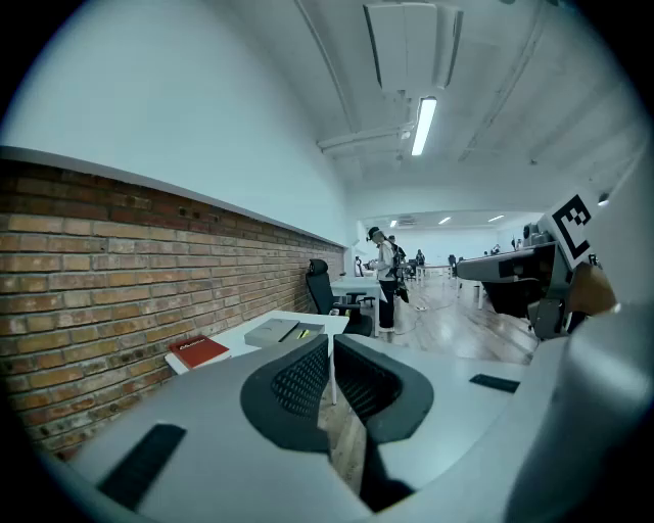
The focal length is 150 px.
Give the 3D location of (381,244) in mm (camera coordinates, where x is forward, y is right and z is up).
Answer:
(2161, 775, 253)

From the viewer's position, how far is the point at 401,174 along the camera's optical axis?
9.723 ft

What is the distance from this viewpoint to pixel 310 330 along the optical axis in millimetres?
756

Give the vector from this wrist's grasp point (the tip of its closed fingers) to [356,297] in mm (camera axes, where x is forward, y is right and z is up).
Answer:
(1638, 317, -359)

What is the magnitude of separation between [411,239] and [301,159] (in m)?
4.749

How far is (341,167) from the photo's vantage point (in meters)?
2.784

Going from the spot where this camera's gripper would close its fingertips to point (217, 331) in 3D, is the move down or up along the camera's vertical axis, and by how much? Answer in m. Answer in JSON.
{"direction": "down", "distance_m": 0.311}

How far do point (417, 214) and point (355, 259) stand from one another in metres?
1.730

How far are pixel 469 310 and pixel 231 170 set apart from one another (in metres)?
3.976

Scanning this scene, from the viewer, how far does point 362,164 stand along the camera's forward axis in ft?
9.226

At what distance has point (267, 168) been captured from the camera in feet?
2.995

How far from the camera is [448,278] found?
4.857m

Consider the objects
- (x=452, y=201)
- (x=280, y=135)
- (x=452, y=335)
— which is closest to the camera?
(x=280, y=135)

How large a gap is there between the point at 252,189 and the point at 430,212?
3488 millimetres

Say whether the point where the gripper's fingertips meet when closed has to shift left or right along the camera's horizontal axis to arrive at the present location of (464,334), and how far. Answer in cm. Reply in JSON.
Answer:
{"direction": "right", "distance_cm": 190.5}

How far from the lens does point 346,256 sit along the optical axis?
3378 mm

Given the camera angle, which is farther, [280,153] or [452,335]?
[452,335]

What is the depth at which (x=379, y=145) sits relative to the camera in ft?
7.123

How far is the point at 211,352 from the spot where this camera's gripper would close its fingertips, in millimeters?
627

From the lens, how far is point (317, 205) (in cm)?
173.3

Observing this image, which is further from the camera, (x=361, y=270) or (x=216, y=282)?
(x=361, y=270)

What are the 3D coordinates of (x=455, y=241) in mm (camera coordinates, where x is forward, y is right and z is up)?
(4510, 4445, 721)

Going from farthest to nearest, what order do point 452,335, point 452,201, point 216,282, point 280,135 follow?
point 452,201 > point 452,335 > point 280,135 > point 216,282

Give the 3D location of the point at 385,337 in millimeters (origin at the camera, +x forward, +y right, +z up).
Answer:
(1927, 789, -1035)

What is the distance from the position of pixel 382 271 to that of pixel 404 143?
2.196m

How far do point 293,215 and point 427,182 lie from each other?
3.219 metres
